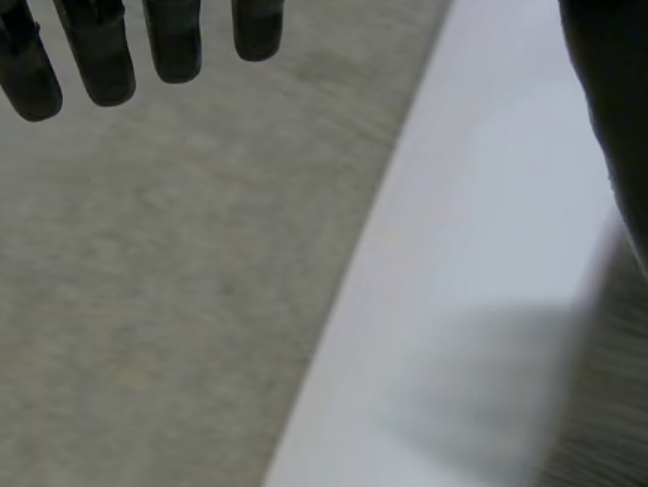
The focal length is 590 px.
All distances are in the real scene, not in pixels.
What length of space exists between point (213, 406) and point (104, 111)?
28.6 centimetres

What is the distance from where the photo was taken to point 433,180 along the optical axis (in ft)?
1.542

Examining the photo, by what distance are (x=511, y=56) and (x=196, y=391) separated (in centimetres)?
37.9

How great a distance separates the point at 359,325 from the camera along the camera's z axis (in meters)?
0.480

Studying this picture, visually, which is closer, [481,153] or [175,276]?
[481,153]

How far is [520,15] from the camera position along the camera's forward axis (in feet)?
1.518

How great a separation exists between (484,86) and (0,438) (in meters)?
0.484

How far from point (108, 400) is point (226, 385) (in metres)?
0.106

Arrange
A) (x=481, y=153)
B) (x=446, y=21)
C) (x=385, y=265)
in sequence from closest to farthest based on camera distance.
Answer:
(x=481, y=153)
(x=385, y=265)
(x=446, y=21)

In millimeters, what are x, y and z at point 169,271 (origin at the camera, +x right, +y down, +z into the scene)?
(-141, 26, 528)

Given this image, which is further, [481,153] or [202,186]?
[202,186]

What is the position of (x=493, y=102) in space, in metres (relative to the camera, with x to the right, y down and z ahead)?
(0.119, -0.100, 0.431)

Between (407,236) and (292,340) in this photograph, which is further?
(292,340)

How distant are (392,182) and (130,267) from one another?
0.257 metres

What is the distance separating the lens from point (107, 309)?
0.507 m

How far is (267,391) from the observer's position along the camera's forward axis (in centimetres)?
54.5

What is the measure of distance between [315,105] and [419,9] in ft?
0.538

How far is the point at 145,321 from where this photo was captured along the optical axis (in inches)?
20.32

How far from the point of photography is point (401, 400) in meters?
0.358

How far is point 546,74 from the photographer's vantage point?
0.377 meters

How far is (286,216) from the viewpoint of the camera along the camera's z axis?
56.9cm

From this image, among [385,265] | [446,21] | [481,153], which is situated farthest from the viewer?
[446,21]

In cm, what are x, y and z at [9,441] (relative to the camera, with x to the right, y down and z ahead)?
(-26.5, 16.7, 47.0)
